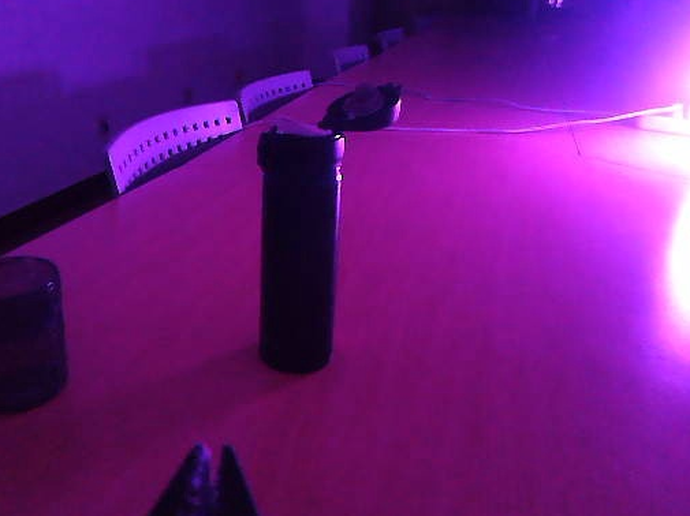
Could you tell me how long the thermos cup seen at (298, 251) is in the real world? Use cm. It comes to about 21.0 cm.
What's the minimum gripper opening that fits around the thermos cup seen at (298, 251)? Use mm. Maybe 61 mm.
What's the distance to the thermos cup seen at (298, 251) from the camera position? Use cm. I'd estimate 49.2 cm.
